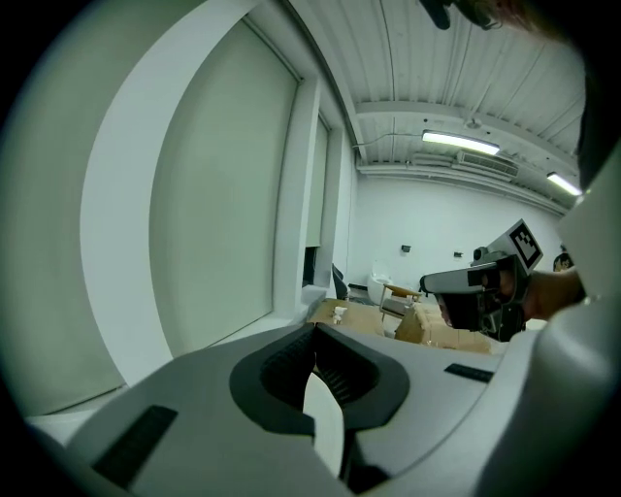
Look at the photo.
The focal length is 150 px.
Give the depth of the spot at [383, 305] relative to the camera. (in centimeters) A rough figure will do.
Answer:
It's about 151 centimeters away.
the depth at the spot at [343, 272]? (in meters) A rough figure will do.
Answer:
That's 2.56 meters.
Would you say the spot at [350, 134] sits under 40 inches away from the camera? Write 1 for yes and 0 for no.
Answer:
0
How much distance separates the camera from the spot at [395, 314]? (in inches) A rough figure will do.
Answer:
Roughly 53 inches from the viewpoint.
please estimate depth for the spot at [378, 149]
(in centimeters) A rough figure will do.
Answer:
The spot at [378, 149] sits about 250 centimeters away.
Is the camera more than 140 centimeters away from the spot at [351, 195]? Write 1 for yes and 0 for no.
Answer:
1
